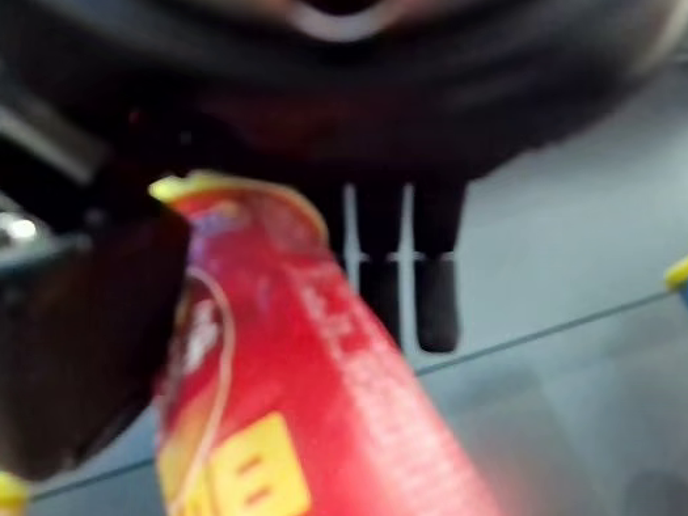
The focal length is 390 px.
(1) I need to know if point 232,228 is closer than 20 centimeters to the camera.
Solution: yes
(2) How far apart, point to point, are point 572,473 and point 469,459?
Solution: 6.8 centimeters
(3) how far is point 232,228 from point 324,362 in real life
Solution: 3.6 centimeters
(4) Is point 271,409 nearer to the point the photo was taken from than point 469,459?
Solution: yes
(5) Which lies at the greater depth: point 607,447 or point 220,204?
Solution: point 607,447
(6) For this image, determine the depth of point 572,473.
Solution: 24.0 centimeters
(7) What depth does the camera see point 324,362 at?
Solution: 6.5 centimeters
